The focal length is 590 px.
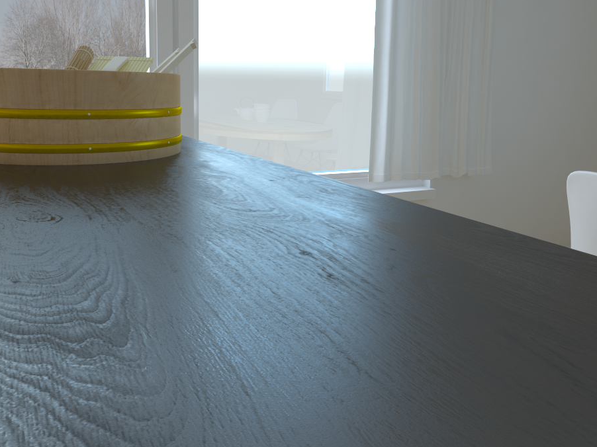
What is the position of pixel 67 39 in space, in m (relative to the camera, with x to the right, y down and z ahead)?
(-0.89, -0.71, 2.20)

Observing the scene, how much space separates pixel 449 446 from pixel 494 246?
289mm

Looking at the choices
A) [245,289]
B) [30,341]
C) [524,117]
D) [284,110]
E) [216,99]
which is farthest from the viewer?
[524,117]

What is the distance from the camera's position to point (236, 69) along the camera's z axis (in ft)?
8.37

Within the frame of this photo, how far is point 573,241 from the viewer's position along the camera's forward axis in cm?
146

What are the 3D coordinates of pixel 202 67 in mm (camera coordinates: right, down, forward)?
(-412, -673, 2477)

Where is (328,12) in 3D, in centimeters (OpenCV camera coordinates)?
(14, -100, 271)

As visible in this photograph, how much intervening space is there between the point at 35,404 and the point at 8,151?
0.70m

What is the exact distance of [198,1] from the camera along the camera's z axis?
2.39m

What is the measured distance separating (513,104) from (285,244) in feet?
10.3

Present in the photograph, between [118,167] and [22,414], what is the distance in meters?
0.65

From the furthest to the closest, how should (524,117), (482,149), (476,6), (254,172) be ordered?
(524,117), (482,149), (476,6), (254,172)

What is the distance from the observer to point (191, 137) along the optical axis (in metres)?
2.49

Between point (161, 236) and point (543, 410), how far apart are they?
0.32m

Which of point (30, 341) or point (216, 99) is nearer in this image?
point (30, 341)

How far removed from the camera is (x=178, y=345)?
0.94 ft

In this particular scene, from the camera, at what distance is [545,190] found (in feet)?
11.7

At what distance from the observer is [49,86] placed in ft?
2.67

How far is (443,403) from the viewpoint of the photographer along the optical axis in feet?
0.80

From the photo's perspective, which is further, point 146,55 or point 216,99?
point 216,99

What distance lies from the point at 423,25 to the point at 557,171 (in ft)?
4.72

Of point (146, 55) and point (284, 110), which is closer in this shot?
point (146, 55)

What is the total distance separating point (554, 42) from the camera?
3343 millimetres
